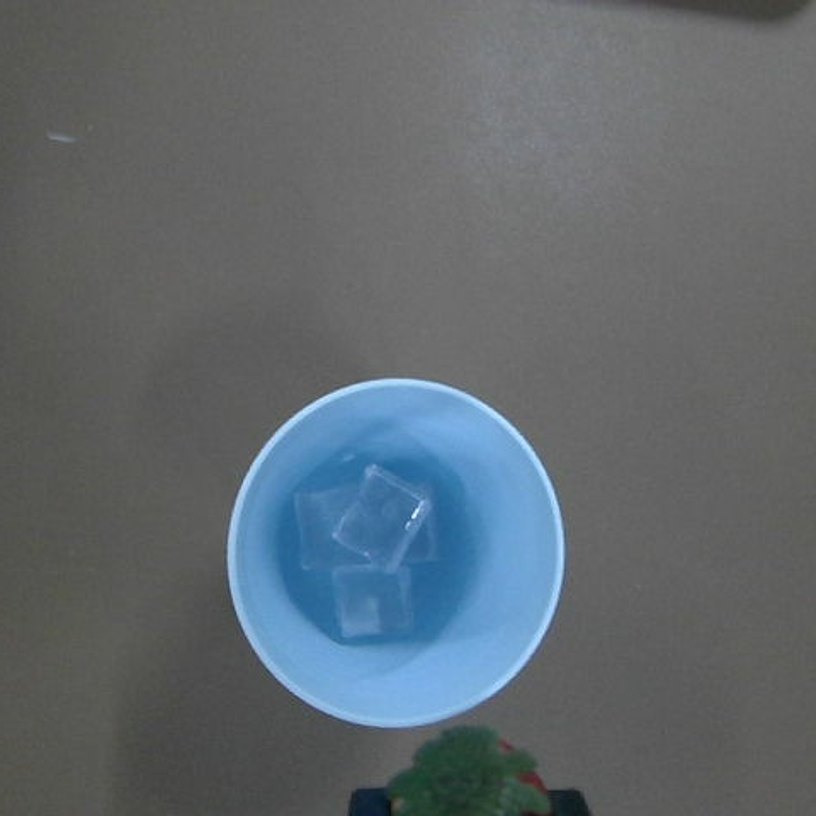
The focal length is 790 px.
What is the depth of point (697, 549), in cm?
27.6
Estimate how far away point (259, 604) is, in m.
0.19
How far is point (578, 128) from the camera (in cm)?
29.7
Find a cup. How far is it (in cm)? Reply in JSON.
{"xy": [485, 602], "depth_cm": 21.8}
